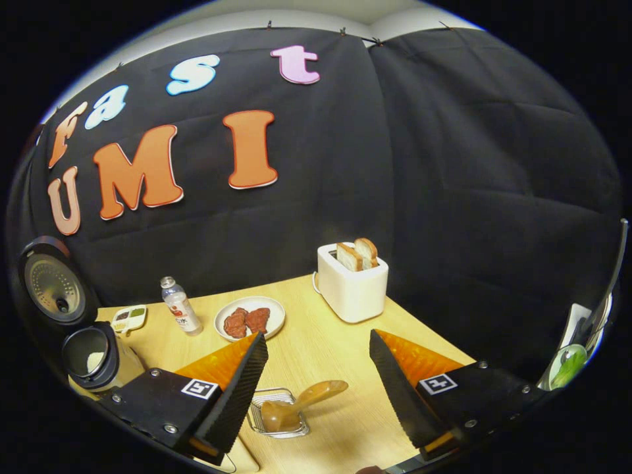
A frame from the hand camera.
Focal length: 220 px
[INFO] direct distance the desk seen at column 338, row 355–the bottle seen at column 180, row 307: 15.9 inches
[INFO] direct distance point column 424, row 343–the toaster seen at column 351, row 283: 9.4 inches
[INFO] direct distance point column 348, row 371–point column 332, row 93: 39.1 inches
